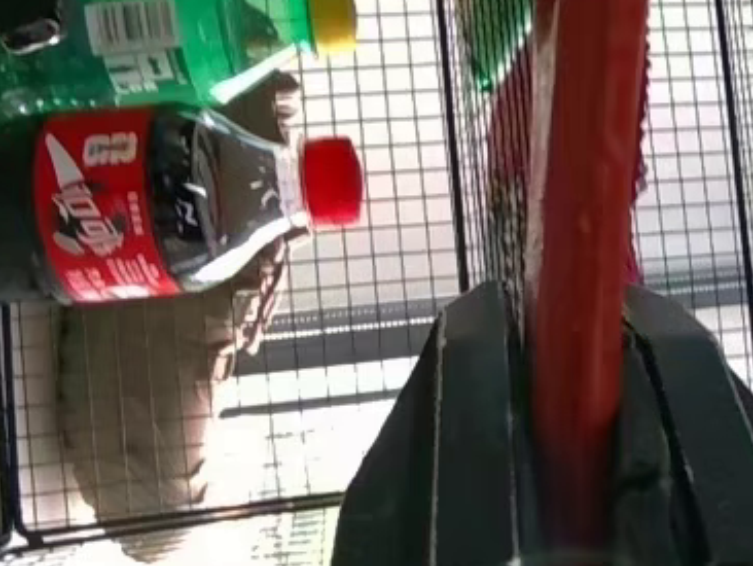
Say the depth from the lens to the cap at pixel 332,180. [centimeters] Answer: 25.0 centimeters
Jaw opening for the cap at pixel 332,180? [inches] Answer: 0.7 inches
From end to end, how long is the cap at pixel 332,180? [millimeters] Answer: 27 millimeters
